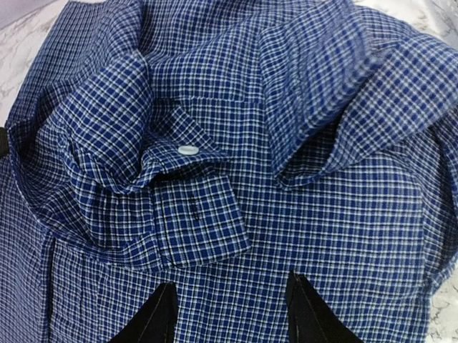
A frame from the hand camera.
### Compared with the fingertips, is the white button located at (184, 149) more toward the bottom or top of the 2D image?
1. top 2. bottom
1

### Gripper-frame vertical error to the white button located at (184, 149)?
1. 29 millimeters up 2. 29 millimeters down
1

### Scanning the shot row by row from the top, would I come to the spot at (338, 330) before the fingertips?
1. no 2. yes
1

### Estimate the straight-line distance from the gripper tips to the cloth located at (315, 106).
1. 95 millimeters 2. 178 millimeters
1

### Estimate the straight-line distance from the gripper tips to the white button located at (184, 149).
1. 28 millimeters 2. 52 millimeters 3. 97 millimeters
3

